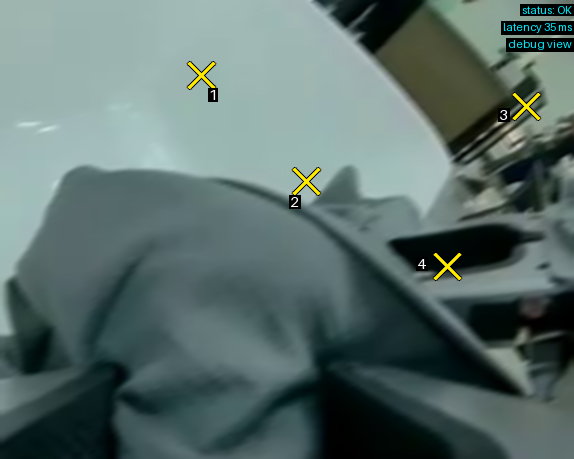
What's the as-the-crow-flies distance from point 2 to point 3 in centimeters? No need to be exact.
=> 296 cm
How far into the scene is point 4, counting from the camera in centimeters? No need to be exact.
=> 21 cm
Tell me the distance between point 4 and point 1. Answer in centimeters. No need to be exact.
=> 69 cm
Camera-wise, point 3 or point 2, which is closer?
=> point 2
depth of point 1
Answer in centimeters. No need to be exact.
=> 70 cm
